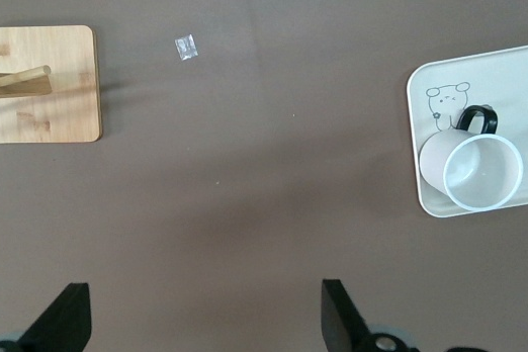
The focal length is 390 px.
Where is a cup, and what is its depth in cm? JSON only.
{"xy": [475, 168], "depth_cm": 55.0}
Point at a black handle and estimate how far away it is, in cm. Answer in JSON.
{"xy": [470, 111], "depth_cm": 51.3}
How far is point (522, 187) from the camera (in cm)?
55.2
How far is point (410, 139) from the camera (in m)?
0.547
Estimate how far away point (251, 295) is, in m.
0.586
